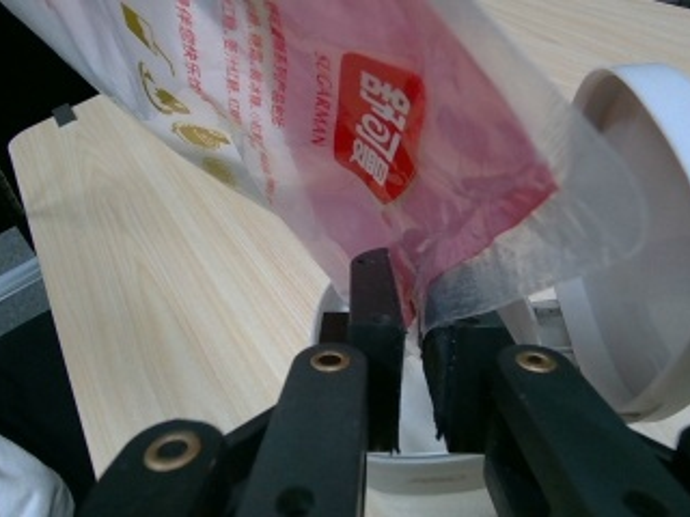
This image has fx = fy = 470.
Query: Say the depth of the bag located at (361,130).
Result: Looks like 9.7 cm.
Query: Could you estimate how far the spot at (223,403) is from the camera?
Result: 27.0 cm or so.
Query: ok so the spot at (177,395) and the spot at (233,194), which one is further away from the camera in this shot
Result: The spot at (233,194) is the more distant one.
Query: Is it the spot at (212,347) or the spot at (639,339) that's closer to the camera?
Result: The spot at (639,339) is the nearer one.
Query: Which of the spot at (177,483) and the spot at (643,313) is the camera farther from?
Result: The spot at (643,313) is further away.
